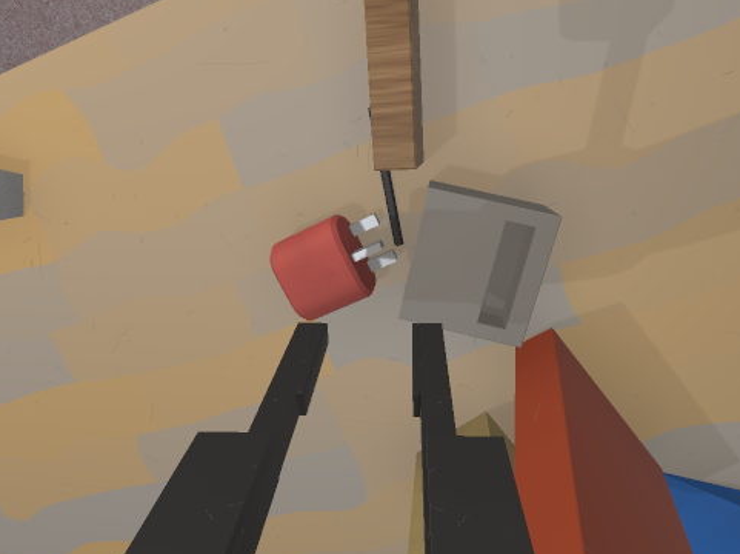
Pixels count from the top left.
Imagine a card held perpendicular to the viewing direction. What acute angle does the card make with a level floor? ~21 deg
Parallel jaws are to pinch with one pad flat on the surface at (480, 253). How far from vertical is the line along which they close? ~0 deg
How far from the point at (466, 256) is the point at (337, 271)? ~0.06 m
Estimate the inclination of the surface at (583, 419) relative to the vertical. ~11 deg
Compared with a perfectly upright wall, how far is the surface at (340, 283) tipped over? ~86 deg
